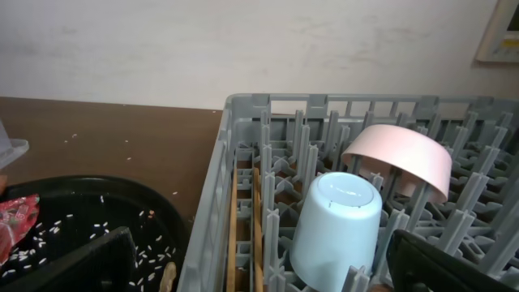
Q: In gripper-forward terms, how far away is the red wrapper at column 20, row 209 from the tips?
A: 19.1 cm along the approach axis.
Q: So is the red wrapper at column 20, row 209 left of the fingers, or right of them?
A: Left, judging by the image.
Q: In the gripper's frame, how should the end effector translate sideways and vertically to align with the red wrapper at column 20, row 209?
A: You'd move 29.9 cm left and 13.9 cm down.
